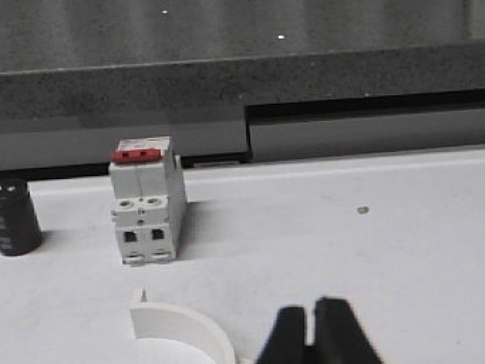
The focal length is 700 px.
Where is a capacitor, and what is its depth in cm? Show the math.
Pixel: (7, 199)
Endpoints: (0, 180), (24, 252)
Apparent size = √((24 - 0)² + (252 - 180)²) = 76 px
Real size ≈ 5.2 cm
Depth = focal length · real size / apparent size = 700 · 5.2 / 76 = 47.9 cm
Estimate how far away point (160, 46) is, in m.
0.579
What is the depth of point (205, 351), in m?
0.388
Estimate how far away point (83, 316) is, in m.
0.426
